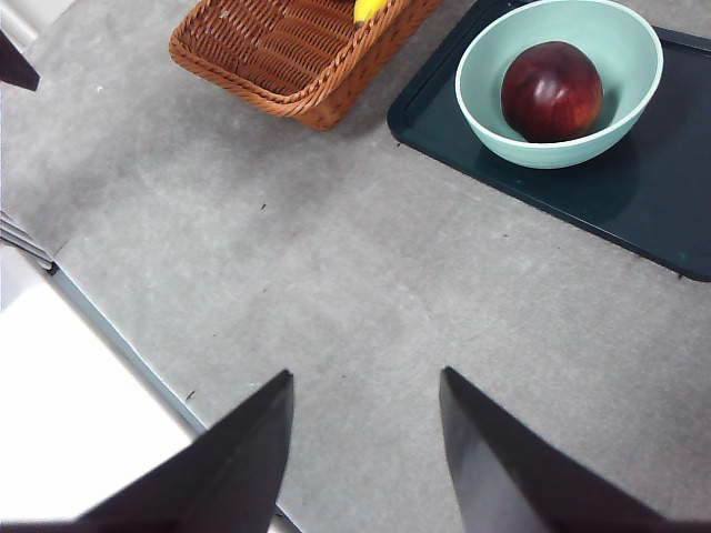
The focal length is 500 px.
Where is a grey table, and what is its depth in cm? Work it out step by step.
Pixel: (333, 278)
Edge pixels: (63, 266), (660, 266)
Span in pixels = 660 - 63 = 597 px
Real span ≈ 47.3 cm
Depth = focal length · real span / span in pixels = 500 · 47.3 / 597 = 39.6 cm
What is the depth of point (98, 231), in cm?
46.1
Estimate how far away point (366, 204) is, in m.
0.381
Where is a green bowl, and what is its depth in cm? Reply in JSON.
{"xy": [480, 108], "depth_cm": 34.7}
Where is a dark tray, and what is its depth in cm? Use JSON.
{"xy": [654, 189], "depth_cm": 31.4}
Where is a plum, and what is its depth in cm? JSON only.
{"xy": [552, 89], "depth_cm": 30.5}
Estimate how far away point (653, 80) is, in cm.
28.3
